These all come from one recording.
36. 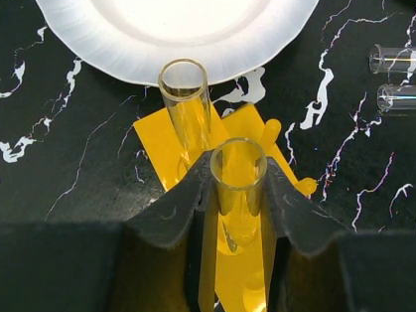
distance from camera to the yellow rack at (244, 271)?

around 6.6 in

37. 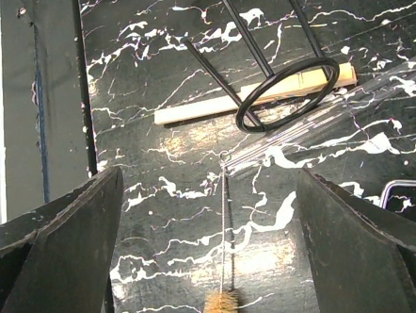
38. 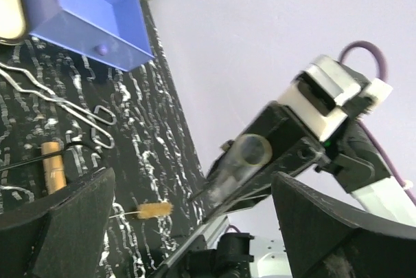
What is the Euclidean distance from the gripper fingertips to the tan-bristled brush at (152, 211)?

around 14.7 in

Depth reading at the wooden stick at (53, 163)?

around 13.7 in

